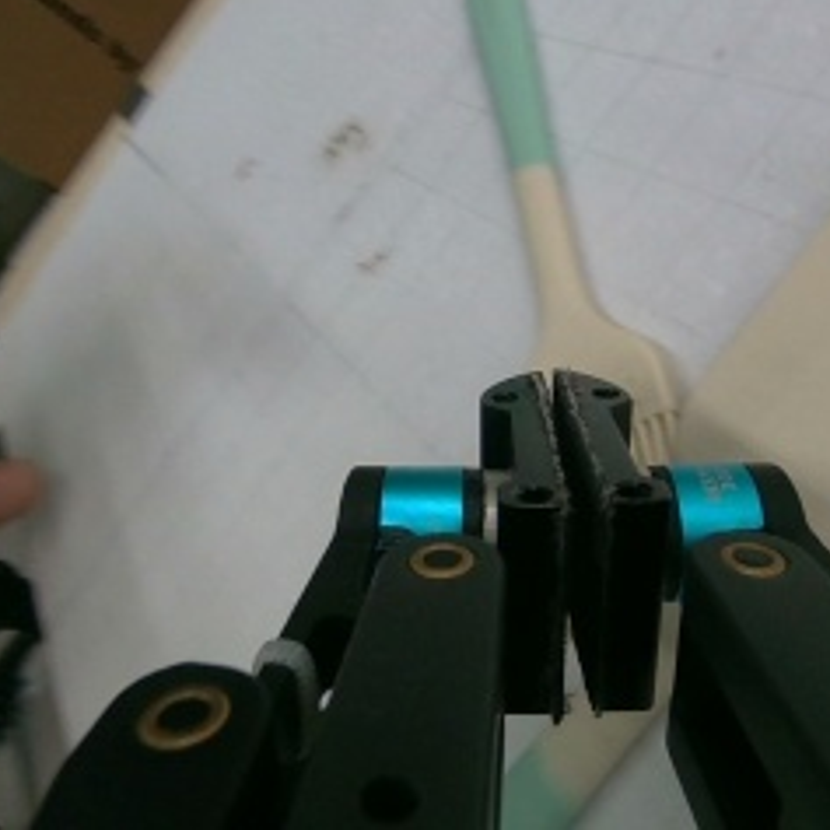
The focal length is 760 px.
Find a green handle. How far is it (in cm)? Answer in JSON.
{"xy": [513, 103], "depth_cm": 18.0}
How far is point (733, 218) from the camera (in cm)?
13.6
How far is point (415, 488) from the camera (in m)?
0.084
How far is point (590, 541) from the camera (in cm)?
7.6
